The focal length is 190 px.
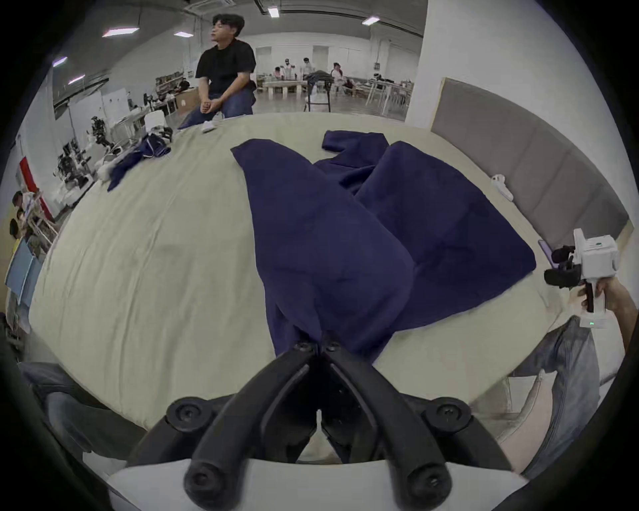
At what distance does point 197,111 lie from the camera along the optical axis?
0.89 m

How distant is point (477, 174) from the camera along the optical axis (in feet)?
1.77

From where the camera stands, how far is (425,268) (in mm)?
237

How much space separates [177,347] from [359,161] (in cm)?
48.3

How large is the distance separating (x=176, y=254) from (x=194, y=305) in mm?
100

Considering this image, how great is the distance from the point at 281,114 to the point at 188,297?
910 millimetres

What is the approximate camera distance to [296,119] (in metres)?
0.66

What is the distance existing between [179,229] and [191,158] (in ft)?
1.07

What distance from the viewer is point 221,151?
1.469 feet

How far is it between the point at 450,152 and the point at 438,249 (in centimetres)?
71.6

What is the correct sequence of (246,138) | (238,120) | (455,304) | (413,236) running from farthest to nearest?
(238,120)
(246,138)
(413,236)
(455,304)

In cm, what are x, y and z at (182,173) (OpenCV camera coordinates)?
(-35.9, -21.7, 38.0)

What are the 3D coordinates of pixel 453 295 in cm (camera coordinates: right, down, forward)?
(18.6, 5.5, 21.9)

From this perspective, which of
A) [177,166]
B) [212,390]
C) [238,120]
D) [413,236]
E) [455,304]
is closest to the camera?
[212,390]

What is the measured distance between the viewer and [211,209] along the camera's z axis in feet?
0.97

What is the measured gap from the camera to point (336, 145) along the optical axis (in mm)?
450

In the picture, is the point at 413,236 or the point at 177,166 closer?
the point at 413,236

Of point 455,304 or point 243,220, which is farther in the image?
point 243,220

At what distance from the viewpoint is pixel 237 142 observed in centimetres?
48.8

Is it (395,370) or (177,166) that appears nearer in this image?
(395,370)

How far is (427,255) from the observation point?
9.95 inches

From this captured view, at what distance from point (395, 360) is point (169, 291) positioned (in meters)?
0.30

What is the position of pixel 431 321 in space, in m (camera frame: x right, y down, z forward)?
(0.137, 0.080, 0.198)
